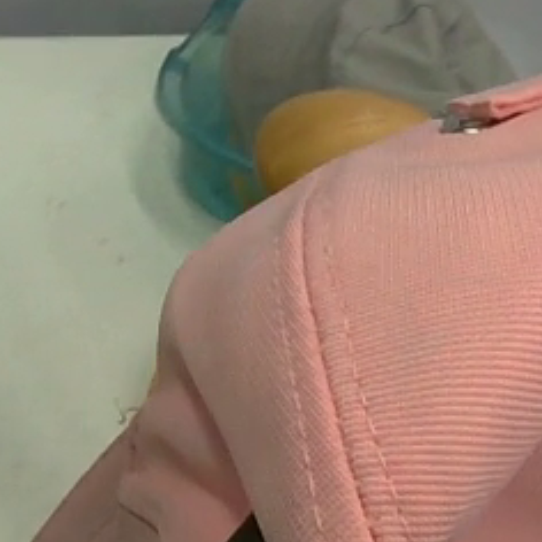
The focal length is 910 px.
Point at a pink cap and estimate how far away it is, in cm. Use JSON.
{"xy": [536, 350], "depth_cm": 11.3}
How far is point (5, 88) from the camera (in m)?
0.69
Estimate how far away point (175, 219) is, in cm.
66.7
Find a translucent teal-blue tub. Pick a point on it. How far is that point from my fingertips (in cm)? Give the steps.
Where the fingertips would meet: pixel (317, 508), depth ≈ 14.9 cm
Translucent teal-blue tub: pixel (219, 177), depth ≈ 63.7 cm
Forward = object depth − fingertip depth = 63.7 − 14.9 = 48.8 cm
Right of the fingertips ≈ -7.9 cm
Down from the fingertips ≈ -17.1 cm
Total distance = √(forward² + right² + down²) = √(48.8² + (-7.9)² + (-17.1)²) = 52.3 cm
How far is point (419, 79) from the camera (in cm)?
56.6
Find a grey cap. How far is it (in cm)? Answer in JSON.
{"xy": [373, 24], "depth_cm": 58.0}
